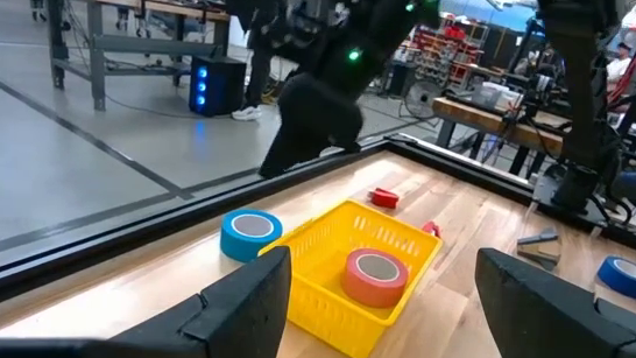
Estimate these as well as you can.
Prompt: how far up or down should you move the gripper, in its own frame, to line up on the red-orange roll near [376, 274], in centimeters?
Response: Down by 12.8 cm

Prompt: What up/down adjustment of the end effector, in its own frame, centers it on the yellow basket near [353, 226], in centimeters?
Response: Down by 10.3 cm

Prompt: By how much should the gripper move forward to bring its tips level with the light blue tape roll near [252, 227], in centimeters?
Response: 24.0 cm

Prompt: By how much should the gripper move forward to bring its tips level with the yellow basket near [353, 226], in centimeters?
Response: 27.5 cm

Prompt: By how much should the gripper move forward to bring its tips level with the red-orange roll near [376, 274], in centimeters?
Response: 22.0 cm

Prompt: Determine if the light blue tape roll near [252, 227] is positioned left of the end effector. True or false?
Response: True

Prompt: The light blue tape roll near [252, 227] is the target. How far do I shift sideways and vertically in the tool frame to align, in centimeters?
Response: Left by 10.8 cm, down by 8.9 cm

